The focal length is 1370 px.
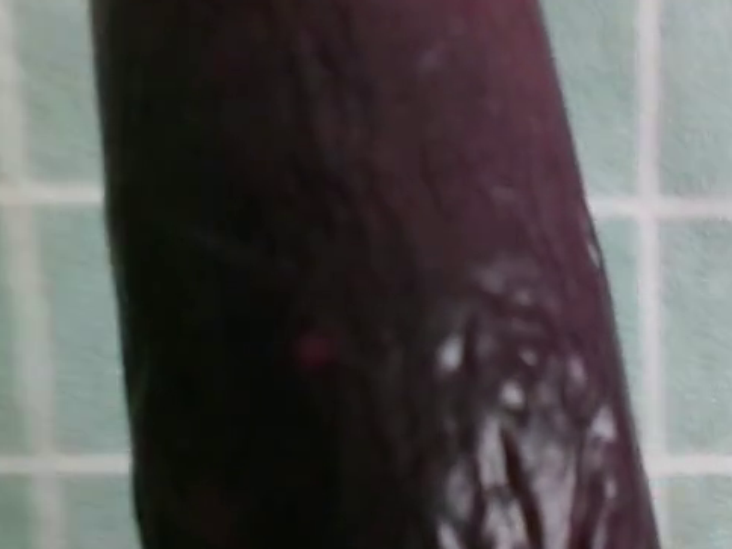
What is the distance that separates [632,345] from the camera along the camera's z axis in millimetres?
207

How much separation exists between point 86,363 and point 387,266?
0.411ft

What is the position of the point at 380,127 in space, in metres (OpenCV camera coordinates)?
(0.001, -0.009, 0.084)

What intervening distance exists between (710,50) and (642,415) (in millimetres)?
55

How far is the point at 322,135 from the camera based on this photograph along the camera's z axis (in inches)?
3.29

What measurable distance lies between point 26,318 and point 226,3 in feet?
0.400

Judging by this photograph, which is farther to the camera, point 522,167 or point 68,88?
point 68,88

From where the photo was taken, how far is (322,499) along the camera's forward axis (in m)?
0.081

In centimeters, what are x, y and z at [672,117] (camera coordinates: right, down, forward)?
(4.6, -2.3, 20.5)

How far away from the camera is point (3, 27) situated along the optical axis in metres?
0.195

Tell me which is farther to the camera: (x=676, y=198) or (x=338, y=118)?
(x=676, y=198)

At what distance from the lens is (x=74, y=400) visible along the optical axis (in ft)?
0.656

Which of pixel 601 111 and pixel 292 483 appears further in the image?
pixel 601 111

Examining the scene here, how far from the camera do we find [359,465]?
0.265ft

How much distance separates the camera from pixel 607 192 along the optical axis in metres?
0.205

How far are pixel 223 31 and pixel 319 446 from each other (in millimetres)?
26

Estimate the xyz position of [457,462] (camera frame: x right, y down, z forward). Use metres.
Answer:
(0.005, 0.011, 0.081)

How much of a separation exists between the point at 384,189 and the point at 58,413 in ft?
0.420

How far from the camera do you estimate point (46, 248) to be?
0.198m

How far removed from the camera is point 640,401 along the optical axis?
20.7 centimetres

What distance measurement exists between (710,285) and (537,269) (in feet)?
0.425
